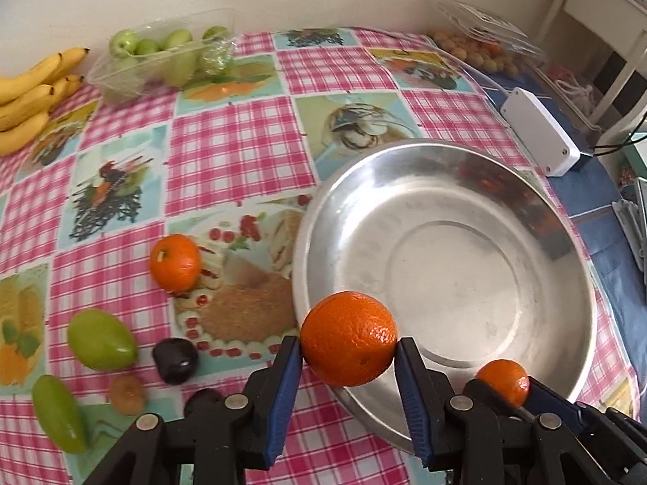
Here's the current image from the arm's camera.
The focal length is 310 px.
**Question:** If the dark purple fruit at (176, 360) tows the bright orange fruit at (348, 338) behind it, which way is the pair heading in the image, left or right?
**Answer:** Left.

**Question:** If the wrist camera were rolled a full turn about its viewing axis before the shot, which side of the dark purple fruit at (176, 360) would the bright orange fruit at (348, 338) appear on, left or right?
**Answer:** Right.

